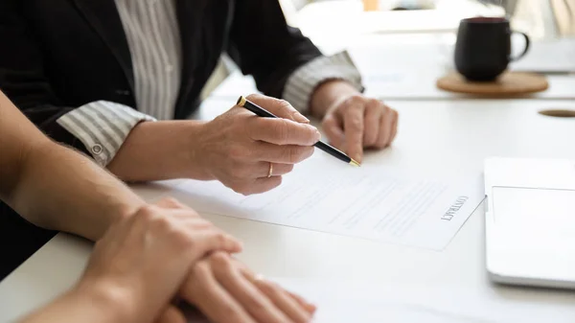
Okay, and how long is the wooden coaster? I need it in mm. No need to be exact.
157
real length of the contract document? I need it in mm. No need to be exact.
285
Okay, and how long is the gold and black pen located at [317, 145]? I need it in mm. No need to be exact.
130
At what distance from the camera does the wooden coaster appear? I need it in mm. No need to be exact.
1303
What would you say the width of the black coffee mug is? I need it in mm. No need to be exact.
101
